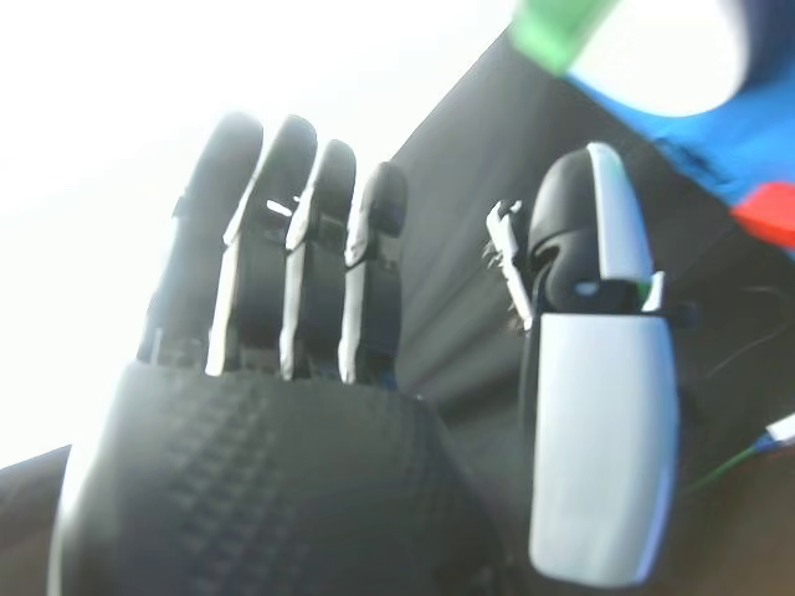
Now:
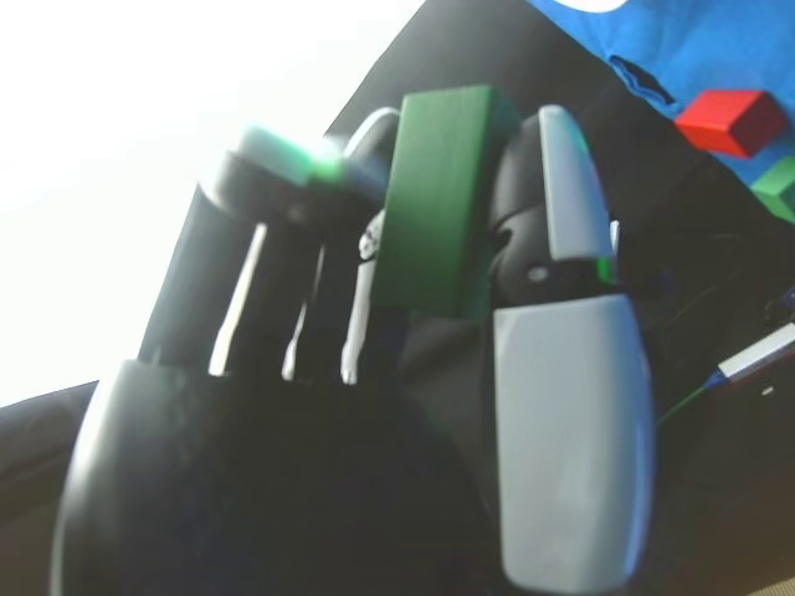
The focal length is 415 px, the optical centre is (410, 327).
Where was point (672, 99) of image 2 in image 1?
[723, 181]
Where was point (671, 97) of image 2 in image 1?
[722, 179]
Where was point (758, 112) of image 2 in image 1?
out of view
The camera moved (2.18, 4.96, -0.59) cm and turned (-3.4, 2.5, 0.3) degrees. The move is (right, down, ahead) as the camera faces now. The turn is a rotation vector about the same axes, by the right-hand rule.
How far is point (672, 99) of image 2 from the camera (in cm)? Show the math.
In image 1: (723, 181)
Lens distortion: too large to triangulate
Depth ≈ 33.0 cm
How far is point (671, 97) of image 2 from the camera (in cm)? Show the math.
In image 1: (722, 179)
Lens distortion: too large to triangulate
Depth ≈ 32.8 cm
